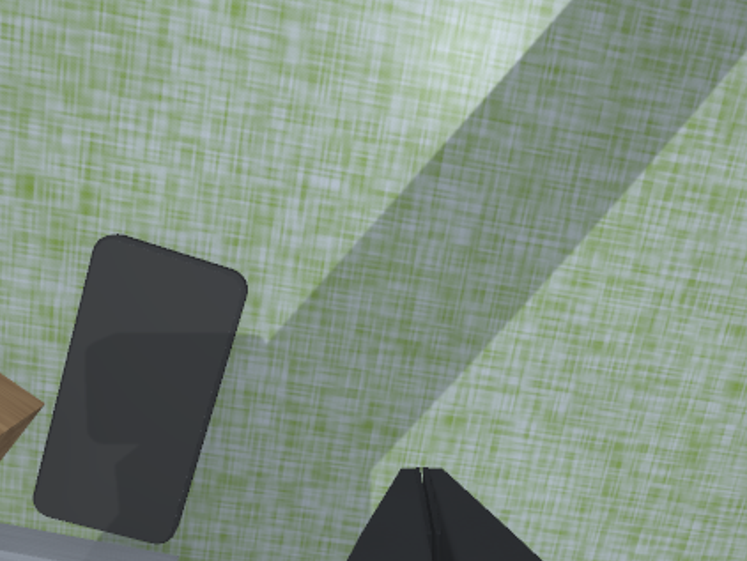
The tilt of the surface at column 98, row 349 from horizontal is 0 deg.
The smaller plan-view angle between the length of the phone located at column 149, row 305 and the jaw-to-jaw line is 70 deg.
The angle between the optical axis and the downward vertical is 10 deg.
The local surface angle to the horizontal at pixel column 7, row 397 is 90 deg.
